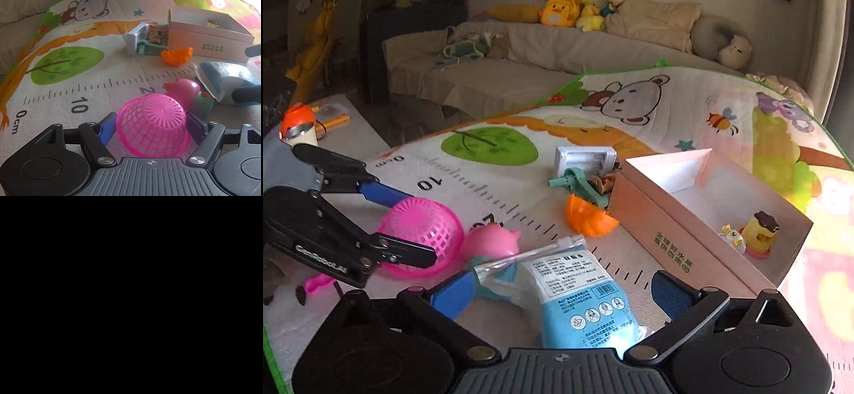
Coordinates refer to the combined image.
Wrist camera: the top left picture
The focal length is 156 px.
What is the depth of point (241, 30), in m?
0.343
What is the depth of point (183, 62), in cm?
28.1
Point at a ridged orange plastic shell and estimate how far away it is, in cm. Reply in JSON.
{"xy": [176, 57], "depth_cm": 27.5}
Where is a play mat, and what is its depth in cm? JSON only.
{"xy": [72, 69], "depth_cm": 26.3}
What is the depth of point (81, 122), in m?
0.174
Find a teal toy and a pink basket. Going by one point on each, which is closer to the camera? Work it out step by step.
Teal toy: at (202, 104), depth ≈ 17.7 cm
Pink basket: at (152, 126), depth ≈ 12.2 cm
Depths: 12.2 < 17.7
Closer to the camera: pink basket
